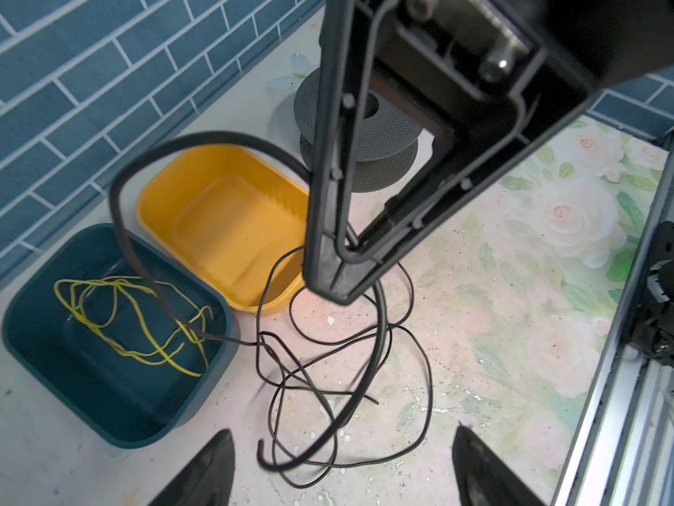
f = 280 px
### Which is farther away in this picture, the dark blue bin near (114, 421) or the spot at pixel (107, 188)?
spot at pixel (107, 188)

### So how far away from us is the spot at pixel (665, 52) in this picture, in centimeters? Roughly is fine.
6

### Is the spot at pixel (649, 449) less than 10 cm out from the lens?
no

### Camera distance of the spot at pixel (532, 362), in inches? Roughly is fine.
13

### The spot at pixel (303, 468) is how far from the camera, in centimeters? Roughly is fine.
30

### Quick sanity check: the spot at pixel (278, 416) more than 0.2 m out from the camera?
yes

